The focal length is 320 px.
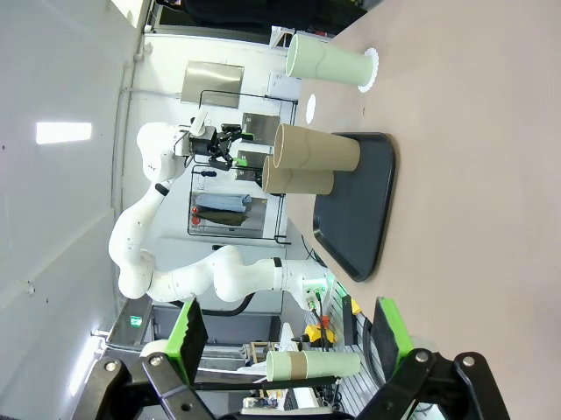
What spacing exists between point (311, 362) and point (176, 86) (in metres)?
4.092

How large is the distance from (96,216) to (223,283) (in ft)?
10.527

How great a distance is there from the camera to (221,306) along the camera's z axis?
461.5 centimetres

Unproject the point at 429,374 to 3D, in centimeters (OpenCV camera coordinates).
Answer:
(4.6, 5.0, 8.5)

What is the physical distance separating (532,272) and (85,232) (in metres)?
3.789

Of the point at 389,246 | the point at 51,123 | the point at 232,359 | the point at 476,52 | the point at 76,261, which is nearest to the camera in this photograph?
the point at 476,52

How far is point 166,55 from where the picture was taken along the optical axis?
12.377 feet

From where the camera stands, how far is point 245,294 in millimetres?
1009

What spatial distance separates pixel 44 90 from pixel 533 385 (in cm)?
299.3

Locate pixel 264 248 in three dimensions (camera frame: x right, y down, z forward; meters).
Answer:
(-0.295, 0.430, 4.516)

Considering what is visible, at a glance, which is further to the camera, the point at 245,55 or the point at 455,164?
the point at 245,55

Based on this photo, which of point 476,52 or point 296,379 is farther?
point 296,379

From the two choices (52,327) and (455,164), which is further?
(52,327)

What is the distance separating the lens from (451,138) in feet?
1.127

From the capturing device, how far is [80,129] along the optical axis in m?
2.671

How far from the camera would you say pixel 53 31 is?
1732 mm

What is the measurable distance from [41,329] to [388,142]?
313.4 centimetres

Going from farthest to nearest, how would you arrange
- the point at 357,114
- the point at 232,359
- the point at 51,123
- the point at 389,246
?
the point at 232,359 → the point at 51,123 → the point at 357,114 → the point at 389,246

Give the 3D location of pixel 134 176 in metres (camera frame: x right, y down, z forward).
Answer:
(-2.065, -0.573, 4.017)

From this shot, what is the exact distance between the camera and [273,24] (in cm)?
217.4

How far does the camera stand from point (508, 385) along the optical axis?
0.218m

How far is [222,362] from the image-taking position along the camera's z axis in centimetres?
352.4

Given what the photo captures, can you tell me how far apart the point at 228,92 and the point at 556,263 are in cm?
429.8
